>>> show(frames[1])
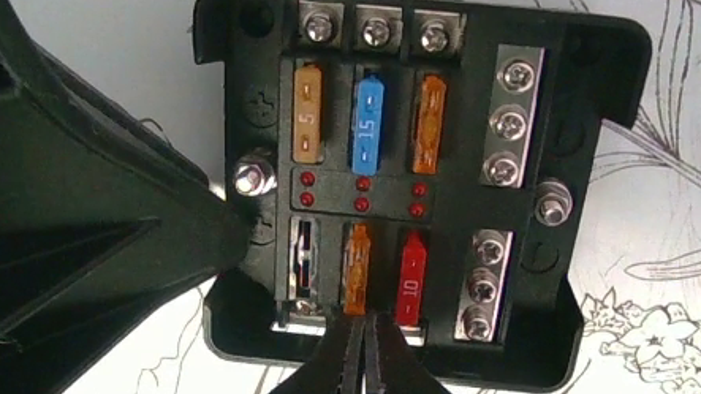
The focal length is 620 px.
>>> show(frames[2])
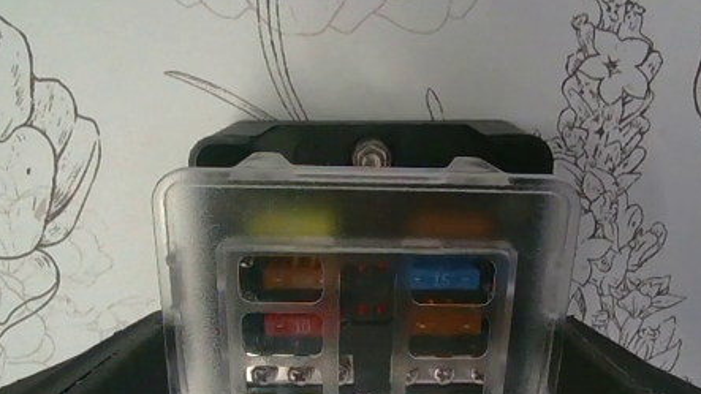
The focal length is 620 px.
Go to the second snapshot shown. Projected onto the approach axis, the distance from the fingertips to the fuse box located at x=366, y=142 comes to 4 cm.
